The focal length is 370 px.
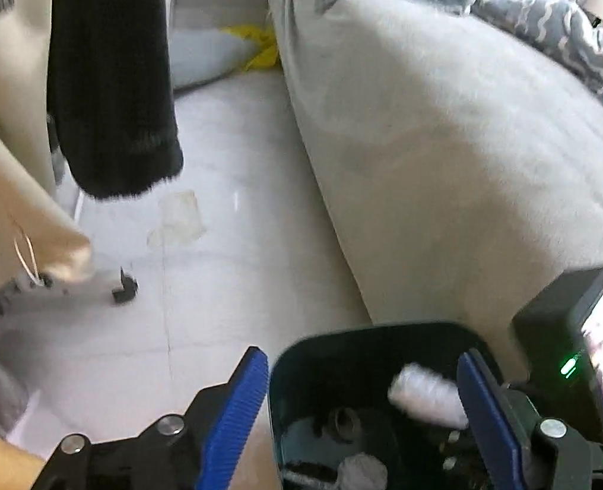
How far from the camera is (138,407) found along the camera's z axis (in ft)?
1.616

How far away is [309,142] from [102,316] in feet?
1.749

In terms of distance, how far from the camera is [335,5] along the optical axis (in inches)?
27.67

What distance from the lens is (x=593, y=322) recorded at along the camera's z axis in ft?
0.367

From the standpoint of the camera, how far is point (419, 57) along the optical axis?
18.10 inches

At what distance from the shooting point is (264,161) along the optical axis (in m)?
0.889

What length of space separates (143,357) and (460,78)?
631mm

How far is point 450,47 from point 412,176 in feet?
0.790

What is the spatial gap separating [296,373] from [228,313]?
0.978 feet

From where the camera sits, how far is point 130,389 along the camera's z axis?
1.665ft

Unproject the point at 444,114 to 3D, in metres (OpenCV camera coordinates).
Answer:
(0.164, -0.157, 0.390)

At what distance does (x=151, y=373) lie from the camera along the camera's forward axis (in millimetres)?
531

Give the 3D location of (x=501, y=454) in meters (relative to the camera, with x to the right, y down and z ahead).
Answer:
(0.042, 0.046, 0.061)

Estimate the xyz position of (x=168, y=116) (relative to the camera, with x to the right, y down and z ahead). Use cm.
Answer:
(-14.2, -13.2, 34.5)

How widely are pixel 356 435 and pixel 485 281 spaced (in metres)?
0.329

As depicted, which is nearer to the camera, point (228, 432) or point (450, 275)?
point (228, 432)

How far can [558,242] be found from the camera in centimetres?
25.6

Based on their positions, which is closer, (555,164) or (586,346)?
(586,346)

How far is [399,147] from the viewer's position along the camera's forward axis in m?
0.459

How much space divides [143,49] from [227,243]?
1.550 ft

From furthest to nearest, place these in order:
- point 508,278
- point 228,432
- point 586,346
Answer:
point 508,278, point 586,346, point 228,432

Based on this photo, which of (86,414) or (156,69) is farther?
(86,414)

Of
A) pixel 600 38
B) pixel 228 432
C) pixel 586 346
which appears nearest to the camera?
pixel 228 432
